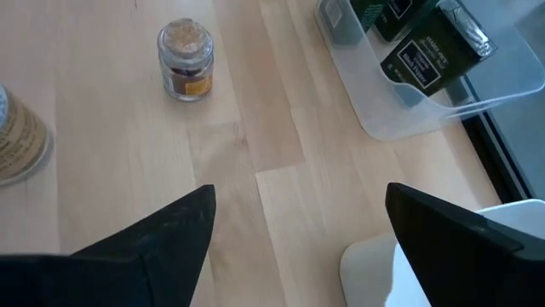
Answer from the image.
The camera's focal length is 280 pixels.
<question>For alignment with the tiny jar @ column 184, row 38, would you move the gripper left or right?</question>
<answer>left</answer>
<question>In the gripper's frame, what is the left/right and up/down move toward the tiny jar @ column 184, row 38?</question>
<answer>left 72 mm; up 63 mm</answer>
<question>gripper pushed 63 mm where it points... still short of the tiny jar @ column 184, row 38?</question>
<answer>yes</answer>
